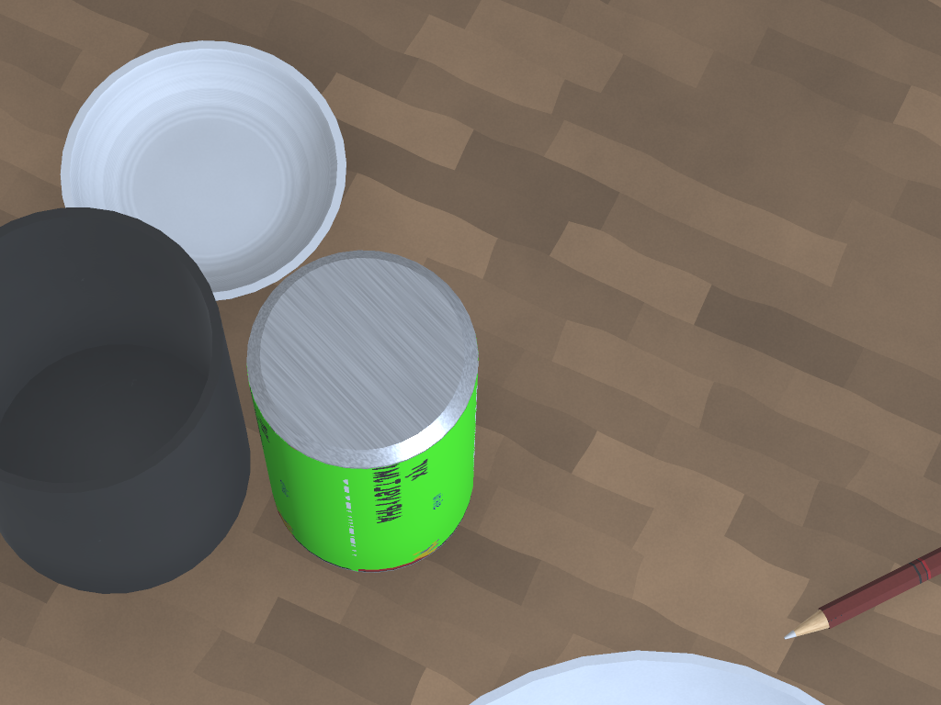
**Question:** What's the front-to-back distance from the can near (366,408) to the bowl near (212,159), relative to the camera? Give it in centimeters.
**Answer:** 15.4

**Question:** camera to the surface at (751,293) distance pls
Give it in centimeters.
**Answer:** 86.5

**Question:** Measure the straight-line distance from the bowl near (212,159) to the surface at (164,67). Give it in centimeters.
**Answer:** 3.5

**Question:** What is the depth value of the surface at (213,155)? Give it in centimeters.
**Answer:** 87.6

